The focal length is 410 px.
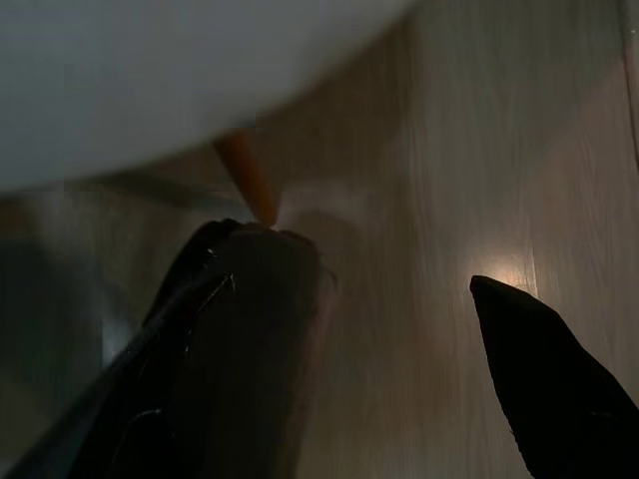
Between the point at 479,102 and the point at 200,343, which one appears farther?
the point at 479,102

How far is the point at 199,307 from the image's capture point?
0.09m

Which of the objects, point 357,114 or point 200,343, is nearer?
point 200,343

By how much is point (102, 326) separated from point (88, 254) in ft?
0.25

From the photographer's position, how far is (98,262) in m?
0.41

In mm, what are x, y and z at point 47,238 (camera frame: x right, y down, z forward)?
(-277, 4, 410)

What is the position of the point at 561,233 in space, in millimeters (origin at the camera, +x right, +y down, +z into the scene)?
(323, -2, 539)

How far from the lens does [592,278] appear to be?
0.53m

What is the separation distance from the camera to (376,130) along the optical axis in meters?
0.51

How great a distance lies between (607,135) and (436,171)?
0.953 ft

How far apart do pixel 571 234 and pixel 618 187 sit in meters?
0.12

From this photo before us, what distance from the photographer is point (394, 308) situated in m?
0.47

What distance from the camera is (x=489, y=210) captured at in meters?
0.52

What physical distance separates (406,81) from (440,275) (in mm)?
257

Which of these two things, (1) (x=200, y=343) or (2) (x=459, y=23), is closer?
(1) (x=200, y=343)

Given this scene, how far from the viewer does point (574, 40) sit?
24.17 inches

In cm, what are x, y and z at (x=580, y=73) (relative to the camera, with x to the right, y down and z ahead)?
(39.0, -24.1, 60.4)

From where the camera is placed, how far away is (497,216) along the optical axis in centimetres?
52.3

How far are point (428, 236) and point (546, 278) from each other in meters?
0.17

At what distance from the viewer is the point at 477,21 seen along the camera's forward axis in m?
0.58

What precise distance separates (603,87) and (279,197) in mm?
527
